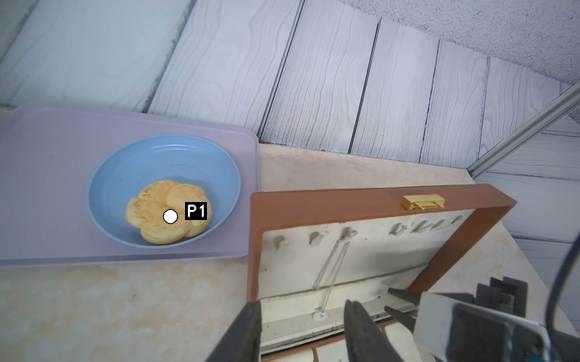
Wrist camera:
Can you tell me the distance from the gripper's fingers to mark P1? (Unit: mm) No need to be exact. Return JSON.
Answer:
{"estimate_mm": 234}
